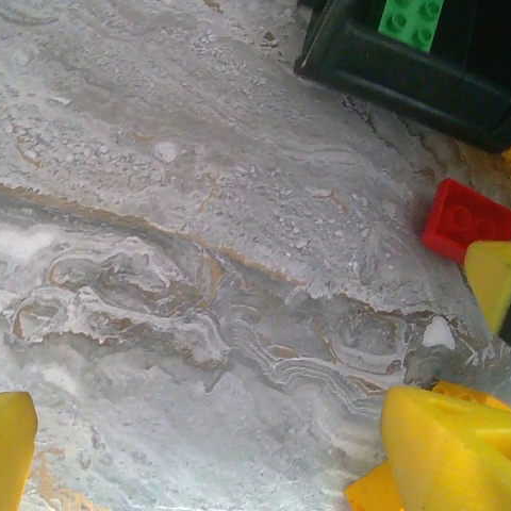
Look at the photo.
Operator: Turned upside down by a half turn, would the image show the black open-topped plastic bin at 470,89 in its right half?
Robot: no
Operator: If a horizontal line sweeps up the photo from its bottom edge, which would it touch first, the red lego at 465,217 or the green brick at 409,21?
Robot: the red lego
